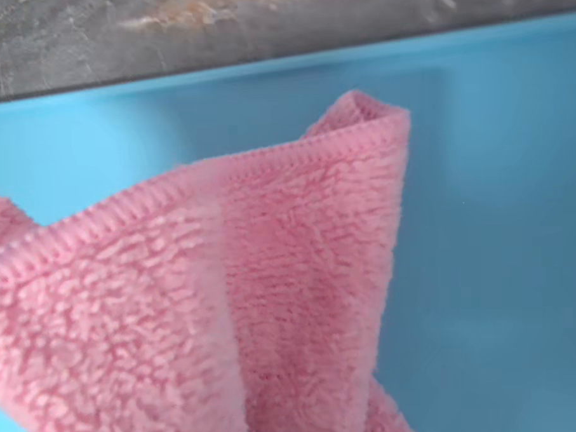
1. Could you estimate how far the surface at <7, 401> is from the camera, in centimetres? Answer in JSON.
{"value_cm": 5.6}
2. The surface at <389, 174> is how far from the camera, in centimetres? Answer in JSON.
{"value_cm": 10.1}
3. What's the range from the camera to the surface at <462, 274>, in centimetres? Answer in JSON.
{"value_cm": 11.8}
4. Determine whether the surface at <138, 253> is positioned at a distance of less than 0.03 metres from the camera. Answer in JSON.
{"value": false}
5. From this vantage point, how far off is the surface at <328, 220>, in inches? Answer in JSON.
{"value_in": 3.8}
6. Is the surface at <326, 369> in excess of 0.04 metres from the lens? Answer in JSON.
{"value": true}
